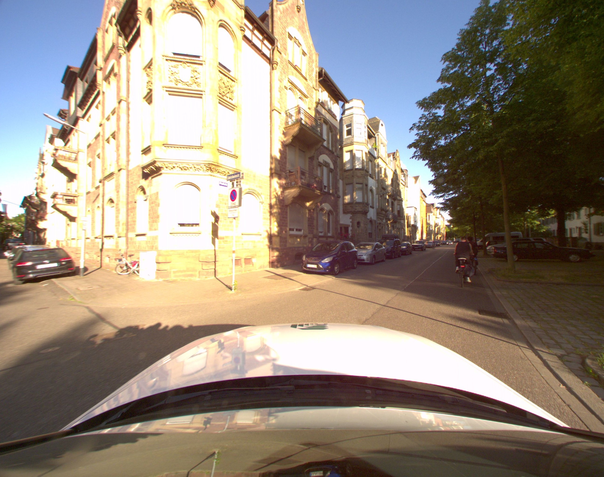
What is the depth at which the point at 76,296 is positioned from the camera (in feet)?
21.7

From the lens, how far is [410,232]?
46.7 meters

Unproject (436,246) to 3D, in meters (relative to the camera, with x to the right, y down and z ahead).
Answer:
(24.11, 1.65, 41.96)

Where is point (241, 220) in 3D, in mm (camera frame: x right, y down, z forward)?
(-3116, -784, 10953)

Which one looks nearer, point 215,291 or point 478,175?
point 215,291

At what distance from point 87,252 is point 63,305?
1418cm

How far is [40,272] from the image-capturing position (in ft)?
30.1

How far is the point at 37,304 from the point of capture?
6009mm

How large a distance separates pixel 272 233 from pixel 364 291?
6603 millimetres

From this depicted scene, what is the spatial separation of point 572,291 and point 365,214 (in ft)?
61.1

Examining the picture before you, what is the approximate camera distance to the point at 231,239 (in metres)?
10.4

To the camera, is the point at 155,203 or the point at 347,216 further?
the point at 347,216

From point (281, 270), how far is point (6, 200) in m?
63.5

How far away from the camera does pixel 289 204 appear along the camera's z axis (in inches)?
514

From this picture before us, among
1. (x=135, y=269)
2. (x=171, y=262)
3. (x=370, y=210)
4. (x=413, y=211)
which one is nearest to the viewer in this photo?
(x=171, y=262)

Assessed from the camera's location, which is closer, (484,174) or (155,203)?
(155,203)

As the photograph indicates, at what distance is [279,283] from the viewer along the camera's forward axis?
8.66 meters

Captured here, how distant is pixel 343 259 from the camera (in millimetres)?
11487

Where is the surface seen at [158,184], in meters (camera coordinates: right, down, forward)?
(-6.10, -2.15, 9.31)

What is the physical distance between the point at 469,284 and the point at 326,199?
1163 centimetres

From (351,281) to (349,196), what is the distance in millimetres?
16728

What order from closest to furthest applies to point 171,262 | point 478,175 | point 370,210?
point 171,262, point 478,175, point 370,210

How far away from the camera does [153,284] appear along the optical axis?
8.14 m
